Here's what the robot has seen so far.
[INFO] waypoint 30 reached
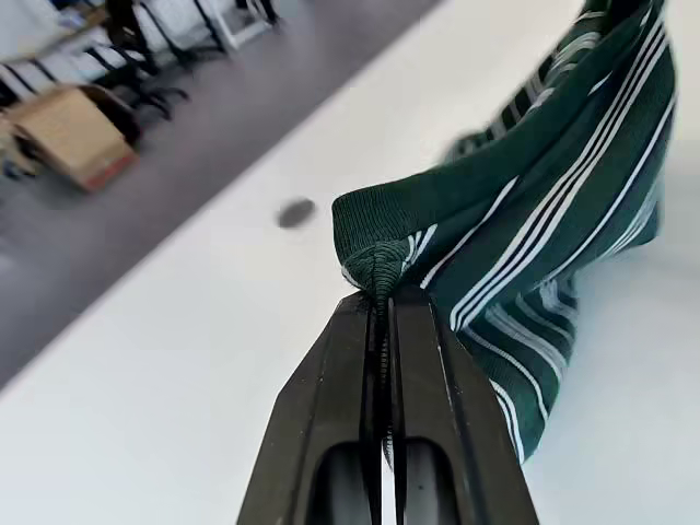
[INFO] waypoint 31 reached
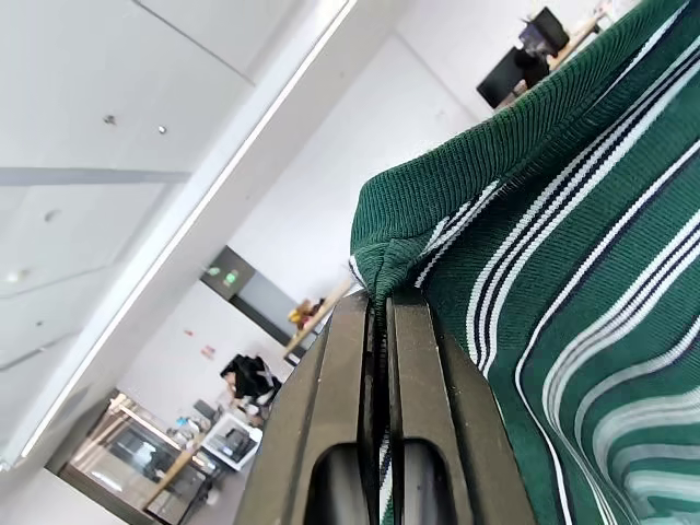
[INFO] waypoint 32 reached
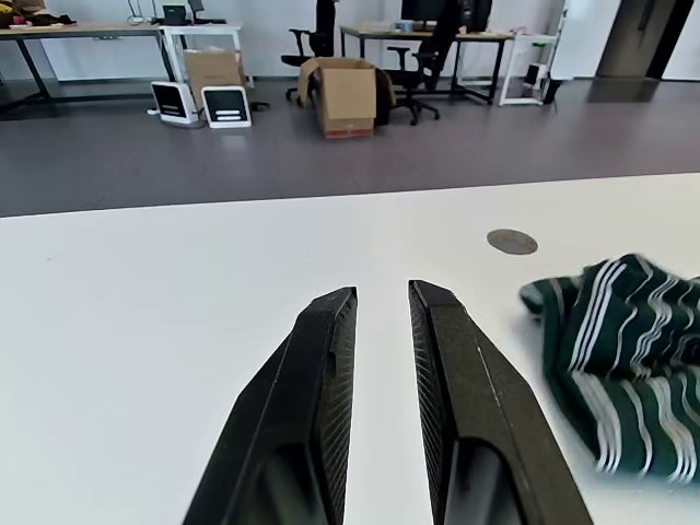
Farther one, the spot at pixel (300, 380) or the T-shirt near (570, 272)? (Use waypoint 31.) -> T-shirt near (570, 272)
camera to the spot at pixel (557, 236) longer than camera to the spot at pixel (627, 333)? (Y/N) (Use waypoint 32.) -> Y.
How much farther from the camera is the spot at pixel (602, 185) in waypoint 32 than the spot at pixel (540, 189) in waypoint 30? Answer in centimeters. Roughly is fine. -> 36
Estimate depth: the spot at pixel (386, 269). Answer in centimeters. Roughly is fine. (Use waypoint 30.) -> 9
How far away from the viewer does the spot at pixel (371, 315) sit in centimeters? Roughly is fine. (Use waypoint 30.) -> 8
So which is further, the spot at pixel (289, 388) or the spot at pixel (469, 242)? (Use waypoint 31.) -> spot at pixel (469, 242)
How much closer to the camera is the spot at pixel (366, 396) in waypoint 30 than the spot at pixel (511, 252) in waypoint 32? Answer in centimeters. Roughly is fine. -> 29
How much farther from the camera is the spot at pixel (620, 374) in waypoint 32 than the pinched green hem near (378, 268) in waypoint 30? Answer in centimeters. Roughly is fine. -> 12
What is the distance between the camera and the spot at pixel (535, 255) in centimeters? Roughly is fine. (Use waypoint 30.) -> 12
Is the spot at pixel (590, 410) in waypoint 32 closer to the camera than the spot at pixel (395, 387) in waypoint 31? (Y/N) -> N.
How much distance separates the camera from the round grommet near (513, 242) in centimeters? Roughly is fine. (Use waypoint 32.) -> 36
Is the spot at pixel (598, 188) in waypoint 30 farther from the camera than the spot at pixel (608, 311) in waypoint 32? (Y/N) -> N.
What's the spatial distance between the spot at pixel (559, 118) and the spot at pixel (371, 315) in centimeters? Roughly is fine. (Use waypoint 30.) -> 11
